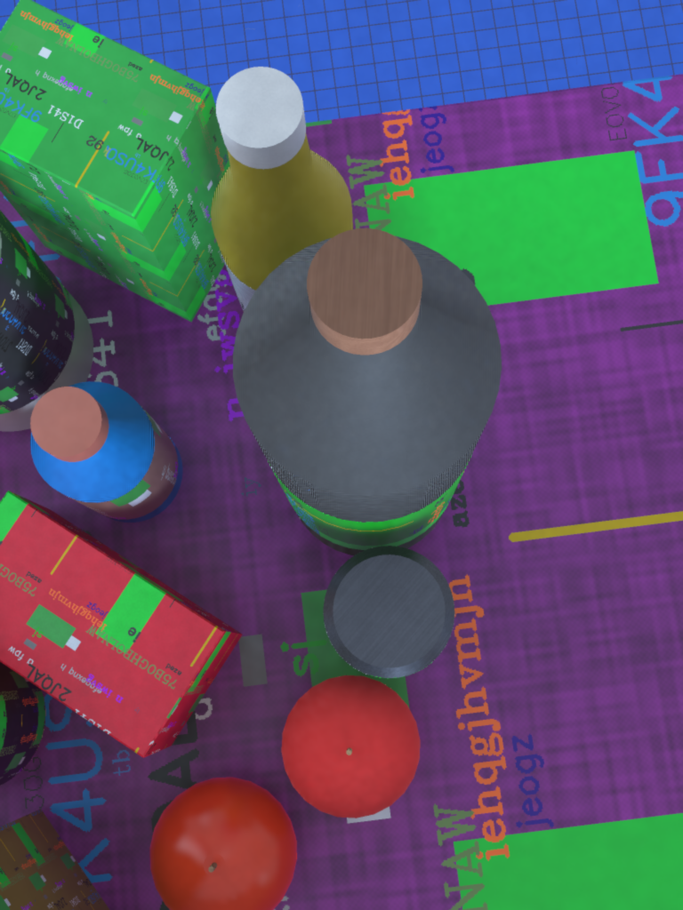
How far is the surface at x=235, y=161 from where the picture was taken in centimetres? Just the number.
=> 41.1
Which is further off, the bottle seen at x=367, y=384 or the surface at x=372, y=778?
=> surface at x=372, y=778
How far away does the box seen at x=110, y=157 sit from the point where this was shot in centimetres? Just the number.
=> 47.4
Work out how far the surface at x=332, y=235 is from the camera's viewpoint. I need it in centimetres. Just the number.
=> 46.9
